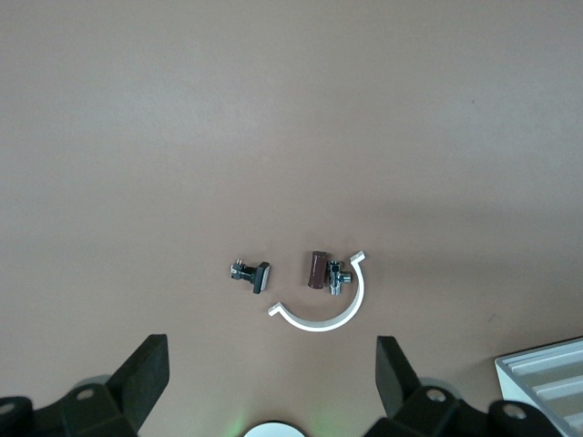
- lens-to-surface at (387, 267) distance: 24.7 inches
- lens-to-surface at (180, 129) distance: 23.3 inches
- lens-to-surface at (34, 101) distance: 23.2 inches
